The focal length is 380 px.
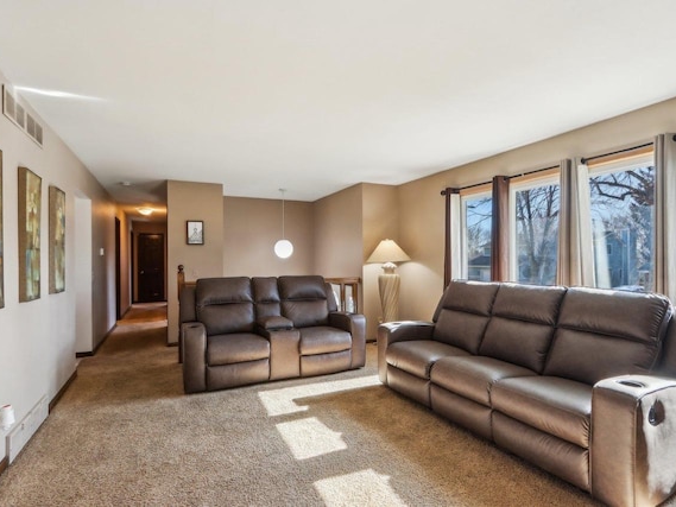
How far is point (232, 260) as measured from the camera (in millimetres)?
7251

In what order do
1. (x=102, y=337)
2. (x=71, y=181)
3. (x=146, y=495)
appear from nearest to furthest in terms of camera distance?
(x=146, y=495) → (x=71, y=181) → (x=102, y=337)

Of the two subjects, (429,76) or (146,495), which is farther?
(429,76)

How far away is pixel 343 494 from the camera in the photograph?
2.04m

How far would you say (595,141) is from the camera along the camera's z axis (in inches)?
131

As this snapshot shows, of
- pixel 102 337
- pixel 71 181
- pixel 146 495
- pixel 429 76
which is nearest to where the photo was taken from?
pixel 146 495

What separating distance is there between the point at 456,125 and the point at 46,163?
3.54 m

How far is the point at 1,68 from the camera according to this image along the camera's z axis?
7.76ft

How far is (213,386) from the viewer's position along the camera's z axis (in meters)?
3.67

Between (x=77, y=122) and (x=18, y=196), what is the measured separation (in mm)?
985

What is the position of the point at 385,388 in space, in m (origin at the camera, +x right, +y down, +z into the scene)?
(0.46, 1.31, 3.71)

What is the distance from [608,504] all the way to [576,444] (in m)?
0.28

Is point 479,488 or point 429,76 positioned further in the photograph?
point 429,76

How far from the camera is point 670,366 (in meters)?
2.21

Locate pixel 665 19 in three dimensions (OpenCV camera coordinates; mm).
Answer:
(1633, -1164, 1881)

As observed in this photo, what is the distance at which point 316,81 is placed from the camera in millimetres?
2560

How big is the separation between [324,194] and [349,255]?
4.61 ft

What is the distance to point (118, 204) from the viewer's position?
306 inches

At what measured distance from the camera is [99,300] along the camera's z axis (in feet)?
18.6

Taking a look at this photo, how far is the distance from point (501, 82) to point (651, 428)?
7.12 ft

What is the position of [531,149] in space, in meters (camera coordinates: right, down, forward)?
(2.02, -1.09, 3.96)

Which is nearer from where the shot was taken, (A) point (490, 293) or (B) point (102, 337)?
(A) point (490, 293)

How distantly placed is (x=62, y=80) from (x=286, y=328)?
111 inches
